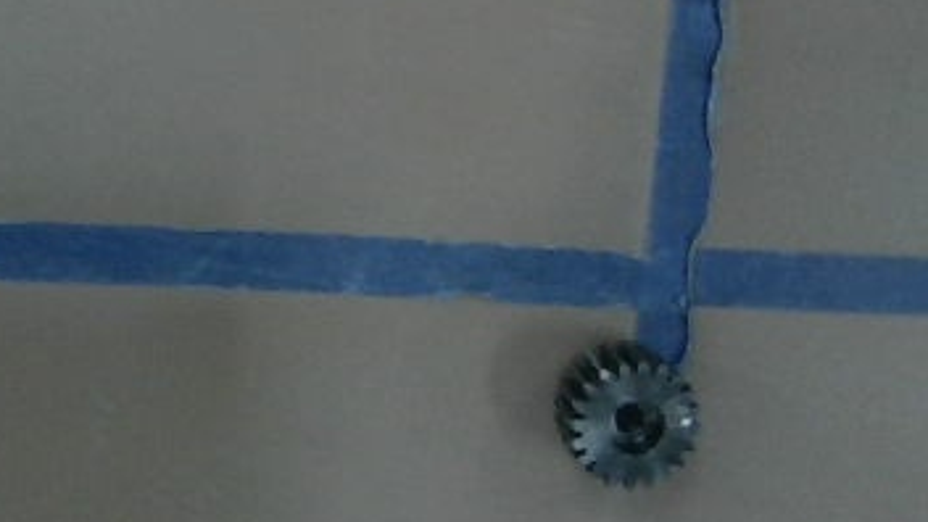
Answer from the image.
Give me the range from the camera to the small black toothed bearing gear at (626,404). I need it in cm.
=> 17.3cm
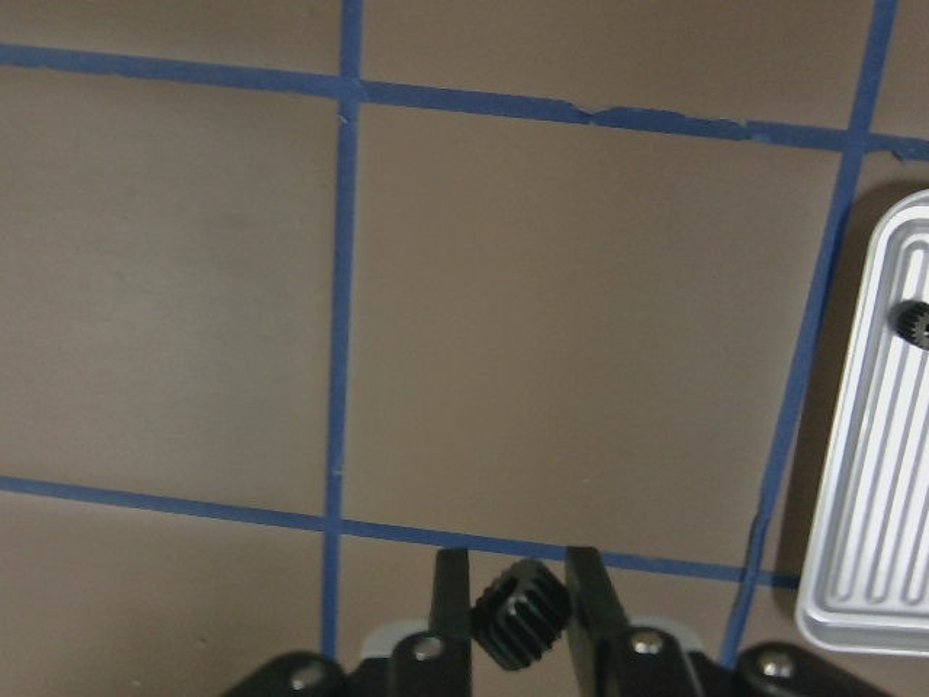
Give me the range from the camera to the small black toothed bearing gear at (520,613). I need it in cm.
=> 14.2cm
